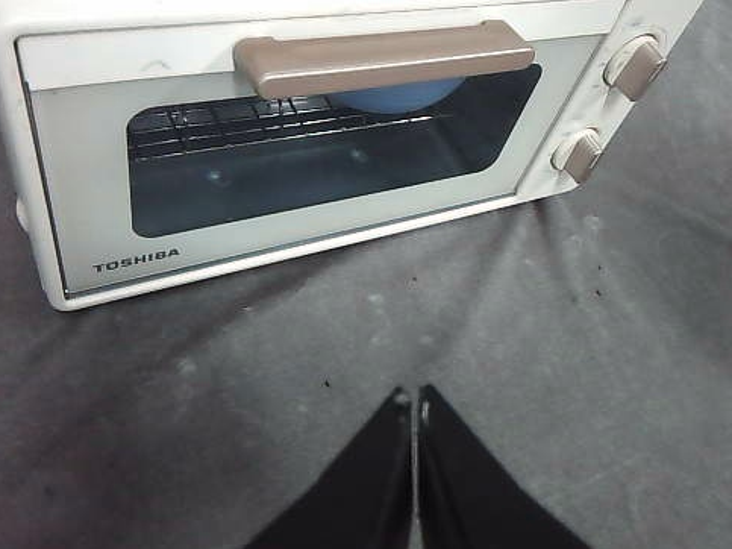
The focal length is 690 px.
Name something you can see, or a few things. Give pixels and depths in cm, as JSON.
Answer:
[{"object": "handle", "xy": [385, 58], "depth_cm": 28.0}, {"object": "steamer", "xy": [331, 76], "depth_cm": 26.9}]

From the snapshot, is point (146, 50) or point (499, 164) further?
point (499, 164)

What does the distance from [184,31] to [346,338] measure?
0.22 meters

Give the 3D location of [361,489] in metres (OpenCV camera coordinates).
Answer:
(0.000, 0.027, 0.088)

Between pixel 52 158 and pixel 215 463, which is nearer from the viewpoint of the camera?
pixel 52 158

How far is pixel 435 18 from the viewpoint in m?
0.30

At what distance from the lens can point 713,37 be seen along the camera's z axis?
76.7cm

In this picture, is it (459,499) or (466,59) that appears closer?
(459,499)

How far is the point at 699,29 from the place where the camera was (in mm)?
769

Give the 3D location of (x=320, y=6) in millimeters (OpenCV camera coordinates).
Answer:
(-18, -108, 274)

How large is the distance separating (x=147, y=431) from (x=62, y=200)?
0.13 metres

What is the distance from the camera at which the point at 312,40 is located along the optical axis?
0.28 metres

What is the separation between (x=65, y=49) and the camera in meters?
0.24

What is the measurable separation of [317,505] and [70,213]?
0.881ft

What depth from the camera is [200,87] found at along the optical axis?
284mm

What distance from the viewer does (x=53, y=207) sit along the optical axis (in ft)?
1.01

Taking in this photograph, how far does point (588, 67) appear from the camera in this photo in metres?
0.39

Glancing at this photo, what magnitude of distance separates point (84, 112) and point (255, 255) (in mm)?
151
